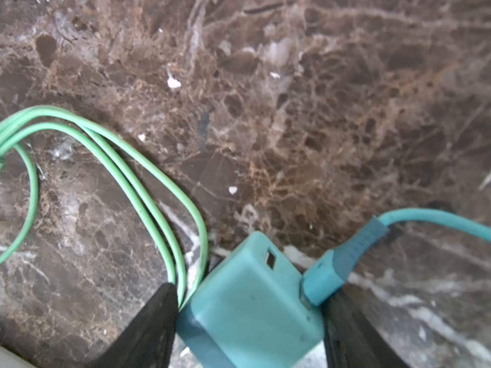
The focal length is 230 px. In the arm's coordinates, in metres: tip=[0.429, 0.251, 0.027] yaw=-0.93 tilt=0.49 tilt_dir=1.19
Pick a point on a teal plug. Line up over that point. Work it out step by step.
Teal plug: pixel (252, 299)
Going straight down, the gripper lands at: (249, 293)
Gap right in the picture: about 0.006 m
Gap up in the picture: about 0.010 m (measured parallel to the ground, though from here the point appears below the landing spot)
Picture right, in the arm's axes = (cos(yaw), sin(yaw)) = (cos(-0.93), sin(-0.93)) = (0.598, -0.802)
Picture up, in the arm's axes = (-sin(yaw), cos(yaw)) = (0.802, 0.598)
Move = gap right * picture right + gap up * picture up = 0.006 * (0.598, -0.802) + 0.010 * (0.802, 0.598) = (0.012, 0.001) m
Goal = tip + move = (0.429, 0.251) + (0.012, 0.001) = (0.441, 0.252) m
Length of the move = sqrt(0.012^2 + 0.001^2) = 0.012 m
Lined up before the move (within 0.02 m)? 0.012 < 0.02, so yes
